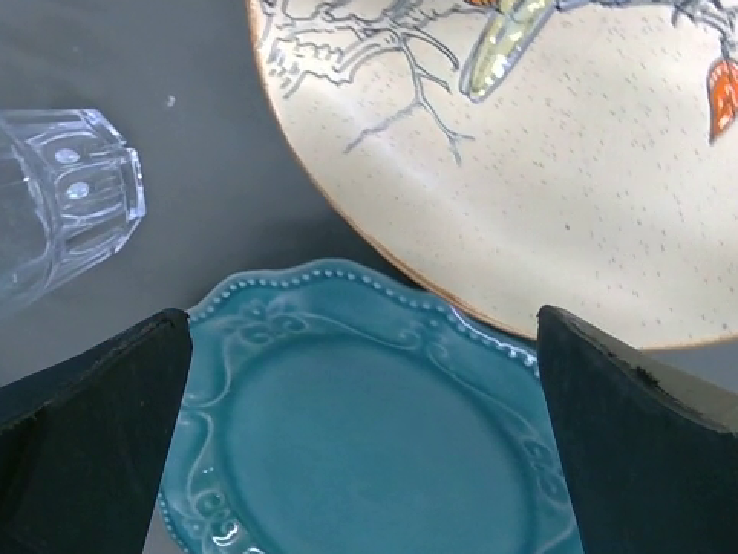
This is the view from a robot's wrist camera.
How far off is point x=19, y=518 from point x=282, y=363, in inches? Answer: 6.5in.
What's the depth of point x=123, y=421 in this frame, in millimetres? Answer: 111mm.
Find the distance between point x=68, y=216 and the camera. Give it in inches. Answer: 8.2in.
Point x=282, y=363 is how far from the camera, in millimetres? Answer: 243mm.
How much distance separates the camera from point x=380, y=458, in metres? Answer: 0.243m.
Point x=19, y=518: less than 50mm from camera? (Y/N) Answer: N.
